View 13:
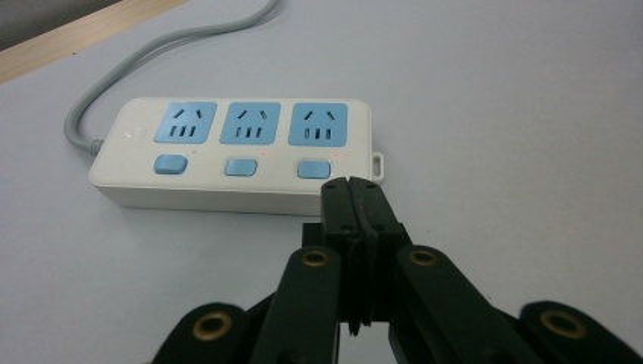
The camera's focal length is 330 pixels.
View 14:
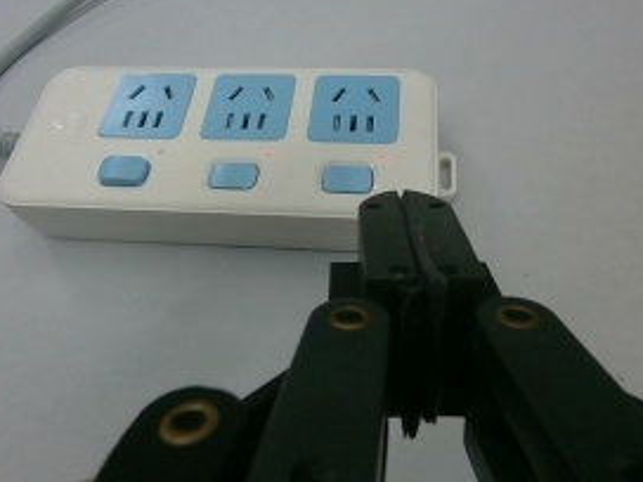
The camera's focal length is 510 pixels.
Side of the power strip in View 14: left.
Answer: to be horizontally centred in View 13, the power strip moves right.
